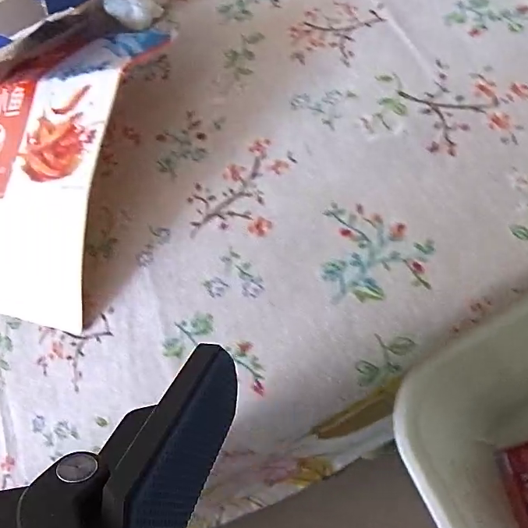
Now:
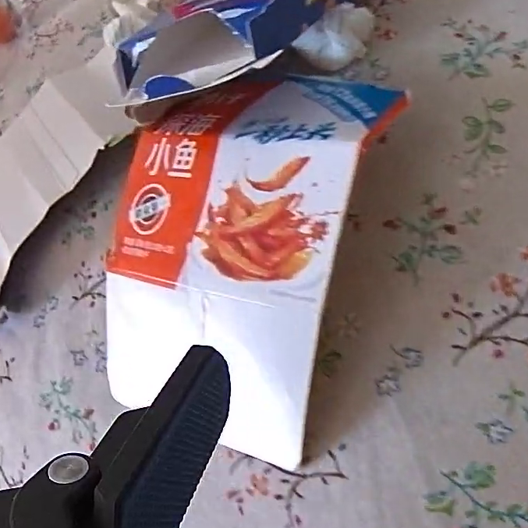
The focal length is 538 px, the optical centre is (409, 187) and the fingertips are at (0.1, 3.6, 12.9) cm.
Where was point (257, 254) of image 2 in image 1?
[53, 161]
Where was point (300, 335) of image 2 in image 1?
[76, 218]
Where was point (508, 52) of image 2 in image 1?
out of view
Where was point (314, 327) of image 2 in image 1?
[84, 209]
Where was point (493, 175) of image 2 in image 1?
[239, 91]
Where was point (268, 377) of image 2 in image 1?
[56, 257]
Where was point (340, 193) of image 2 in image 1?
[105, 107]
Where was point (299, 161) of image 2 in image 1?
[83, 89]
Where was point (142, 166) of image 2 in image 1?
out of view
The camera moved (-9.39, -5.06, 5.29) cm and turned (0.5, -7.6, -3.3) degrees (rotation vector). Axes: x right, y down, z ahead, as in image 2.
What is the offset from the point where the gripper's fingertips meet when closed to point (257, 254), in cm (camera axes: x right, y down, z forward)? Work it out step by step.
Same point in image 1: (53, 161)
Lens distortion: too large to triangulate
Depth by eye ≈ 21.3 cm
Right of the camera ≈ -6.2 cm
Down from the camera ≈ 2.7 cm
From the fingertips = (right, down, depth) - fingertips = (-6.2, 2.7, 21.3) - (0.1, 3.6, 12.9) = (-6.3, -0.9, 8.4) cm
Between the fingers? no
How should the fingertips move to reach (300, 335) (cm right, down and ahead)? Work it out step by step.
Same point in image 1: (76, 218)
Lens distortion: too large to triangulate
Depth by eye ≈ 20.2 cm
Right of the camera ≈ -4.3 cm
Down from the camera ≈ 5.8 cm
From the fingertips = (right, down, depth) - fingertips = (-4.3, 5.8, 20.2) - (0.1, 3.6, 12.9) = (-4.4, 2.2, 7.3) cm
Between the fingers? no
